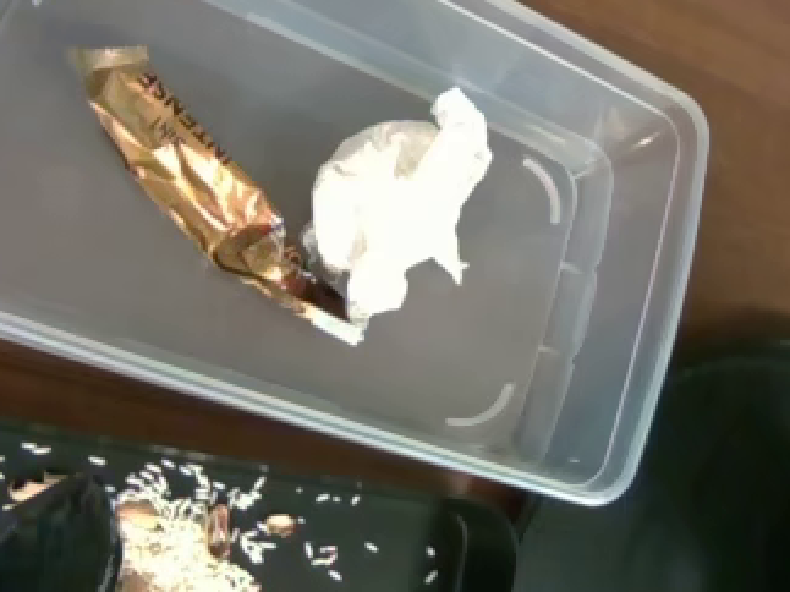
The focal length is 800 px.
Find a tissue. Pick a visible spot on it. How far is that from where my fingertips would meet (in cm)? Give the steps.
Where the fingertips would meet: pixel (500, 512), depth ≈ 9.5 cm
Tissue: pixel (399, 177), depth ≈ 36.2 cm
Forward = object depth − fingertip depth = 36.2 − 9.5 = 26.7 cm
Right of the fingertips ≈ -4.8 cm
Down from the fingertips ≈ -5.8 cm
Distance = √(forward² + right² + down²) = √(26.7² + (-4.8)² + (-5.8)²) = 27.7 cm
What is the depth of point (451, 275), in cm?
40.9
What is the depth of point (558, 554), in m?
0.41
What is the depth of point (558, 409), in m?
0.41
